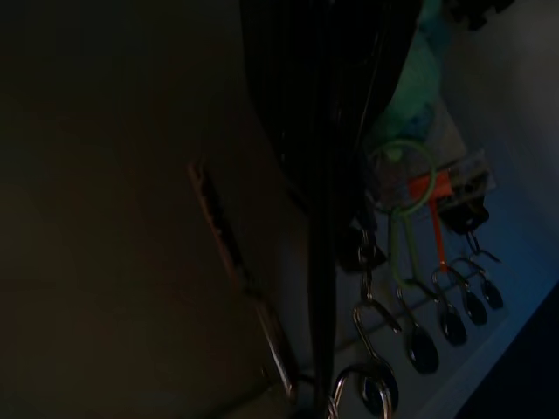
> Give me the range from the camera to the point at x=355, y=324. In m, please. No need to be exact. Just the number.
0.15
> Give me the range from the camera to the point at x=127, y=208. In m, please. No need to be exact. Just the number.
0.10
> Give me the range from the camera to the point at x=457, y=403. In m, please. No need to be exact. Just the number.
0.17
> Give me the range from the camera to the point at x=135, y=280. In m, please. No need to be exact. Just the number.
0.10
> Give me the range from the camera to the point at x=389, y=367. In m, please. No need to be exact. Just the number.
0.15
